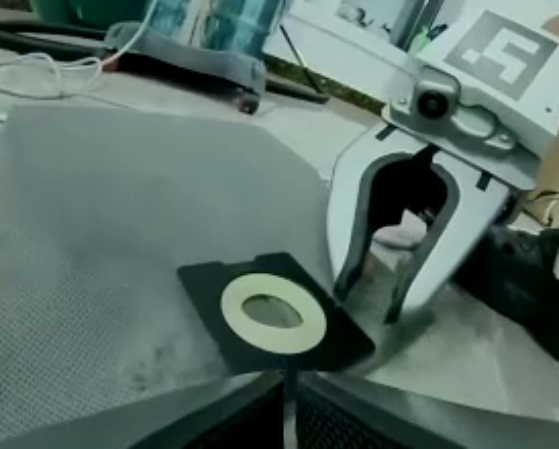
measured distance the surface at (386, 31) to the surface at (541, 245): 2024 millimeters
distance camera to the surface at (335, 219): 175 millimeters
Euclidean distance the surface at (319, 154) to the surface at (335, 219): 376 millimeters
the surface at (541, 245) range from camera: 265 millimeters
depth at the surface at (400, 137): 184 millimeters
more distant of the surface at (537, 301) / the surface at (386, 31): The surface at (386, 31)
